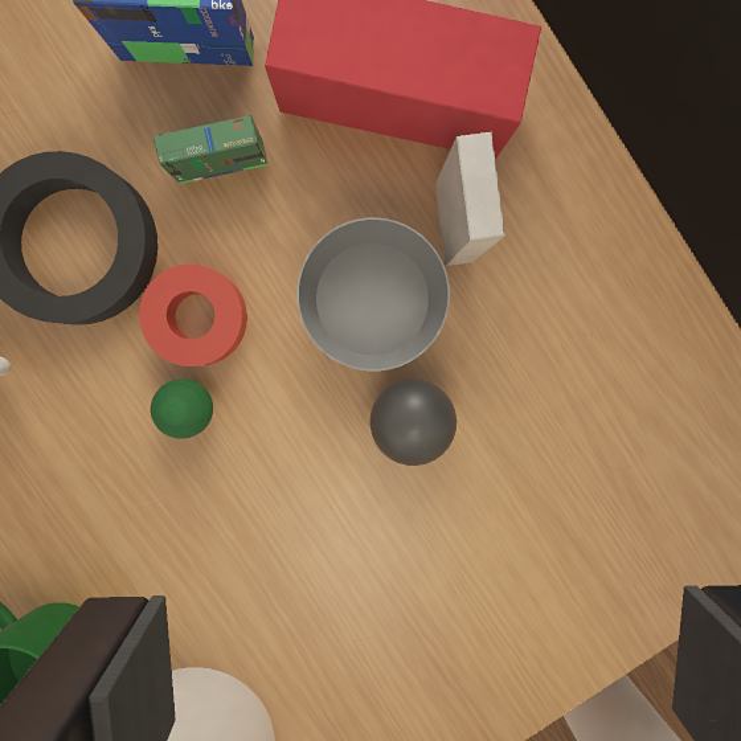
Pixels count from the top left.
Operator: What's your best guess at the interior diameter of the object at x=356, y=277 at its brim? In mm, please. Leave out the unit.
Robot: 94
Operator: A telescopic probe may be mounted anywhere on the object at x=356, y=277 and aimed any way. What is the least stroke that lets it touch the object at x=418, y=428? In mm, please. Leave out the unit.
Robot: 11
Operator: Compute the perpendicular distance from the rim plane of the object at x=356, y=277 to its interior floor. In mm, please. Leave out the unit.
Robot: 32
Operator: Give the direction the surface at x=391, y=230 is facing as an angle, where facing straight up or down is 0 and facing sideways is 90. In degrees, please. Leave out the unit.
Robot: 75
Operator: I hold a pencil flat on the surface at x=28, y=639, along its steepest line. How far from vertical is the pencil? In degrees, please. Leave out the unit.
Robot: 1
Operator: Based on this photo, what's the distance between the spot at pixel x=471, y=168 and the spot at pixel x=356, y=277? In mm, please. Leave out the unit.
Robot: 116
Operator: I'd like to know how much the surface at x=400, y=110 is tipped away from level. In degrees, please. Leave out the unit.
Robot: 90
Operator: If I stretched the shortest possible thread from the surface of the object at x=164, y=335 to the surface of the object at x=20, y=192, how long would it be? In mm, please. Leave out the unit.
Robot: 7
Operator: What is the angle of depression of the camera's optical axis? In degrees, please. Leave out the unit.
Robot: 88
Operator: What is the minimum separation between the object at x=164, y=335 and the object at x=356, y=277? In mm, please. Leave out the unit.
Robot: 42
